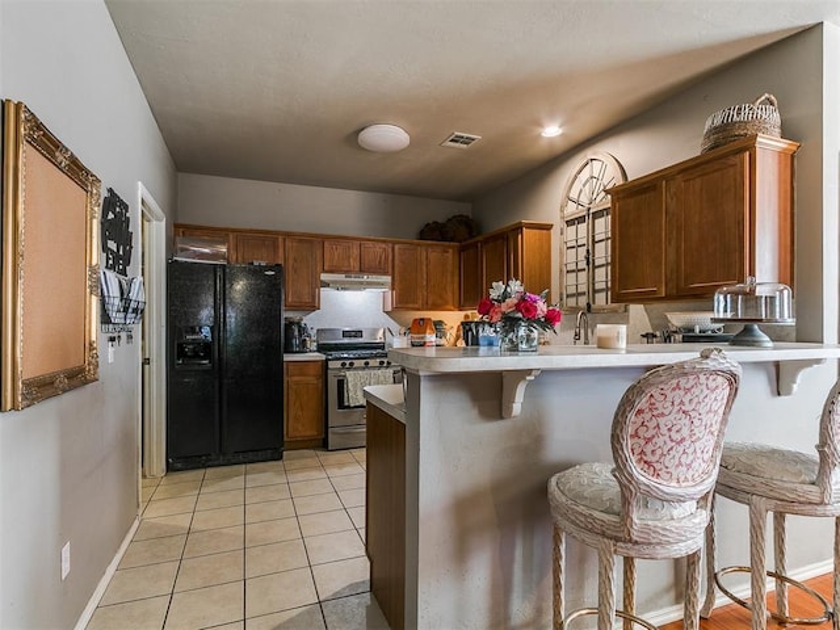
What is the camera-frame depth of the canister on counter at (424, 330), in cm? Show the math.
Opposite edges: (422, 317), (422, 346)
Physical size across the line of sight: about 15.1 cm
Size in the image = 346 - 317 = 29 px
Focal length: about 460 px
Distance = focal length * physical size / size in the image = 460 * 15.1 / 29 = 239.5 cm
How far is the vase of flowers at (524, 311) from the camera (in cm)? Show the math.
Opposite edges: (477, 313), (562, 313)
Physical size across the line of sight: about 32.6 cm
Size in the image = 562 - 477 = 85 px
Distance = focal length * physical size / size in the image = 460 * 32.6 / 85 = 176.4 cm
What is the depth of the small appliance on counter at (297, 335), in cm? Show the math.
Opposite edges: (297, 317), (297, 353)
Physical size across the line of sight: about 39.1 cm
Size in the image = 353 - 317 = 36 px
Distance = focal length * physical size / size in the image = 460 * 39.1 / 36 = 499.6 cm
